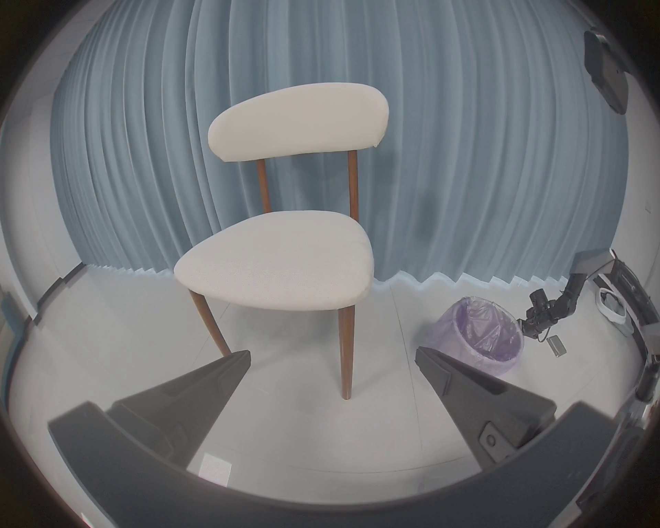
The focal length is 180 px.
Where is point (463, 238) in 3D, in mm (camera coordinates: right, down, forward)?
(629, -122, 715)

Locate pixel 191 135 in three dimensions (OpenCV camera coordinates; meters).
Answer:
(-0.564, -0.525, 0.503)

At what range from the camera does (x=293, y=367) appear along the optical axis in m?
0.539

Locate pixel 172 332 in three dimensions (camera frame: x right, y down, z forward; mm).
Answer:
(-710, 306, 607)

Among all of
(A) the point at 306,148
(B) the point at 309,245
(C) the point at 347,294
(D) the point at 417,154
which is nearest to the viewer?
(C) the point at 347,294

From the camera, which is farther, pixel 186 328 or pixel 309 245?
pixel 186 328

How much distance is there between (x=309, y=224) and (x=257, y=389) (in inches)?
20.71

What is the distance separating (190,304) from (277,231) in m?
0.753

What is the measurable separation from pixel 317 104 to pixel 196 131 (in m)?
0.568

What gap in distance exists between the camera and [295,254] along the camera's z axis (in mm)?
303

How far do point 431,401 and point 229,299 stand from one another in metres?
0.607

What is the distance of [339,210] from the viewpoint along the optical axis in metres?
0.656

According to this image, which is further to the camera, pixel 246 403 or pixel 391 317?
pixel 391 317

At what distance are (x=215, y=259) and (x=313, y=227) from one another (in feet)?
0.724

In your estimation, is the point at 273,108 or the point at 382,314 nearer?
the point at 273,108

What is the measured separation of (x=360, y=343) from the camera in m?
0.606

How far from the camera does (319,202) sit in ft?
2.295

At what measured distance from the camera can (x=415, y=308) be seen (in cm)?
71.7

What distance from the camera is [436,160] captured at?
54.7 cm

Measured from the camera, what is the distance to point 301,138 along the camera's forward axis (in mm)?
383

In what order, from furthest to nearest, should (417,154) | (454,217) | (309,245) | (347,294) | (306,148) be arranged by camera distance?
(454,217), (417,154), (306,148), (309,245), (347,294)

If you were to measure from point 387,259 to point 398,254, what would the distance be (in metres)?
0.083

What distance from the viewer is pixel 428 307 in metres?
0.719
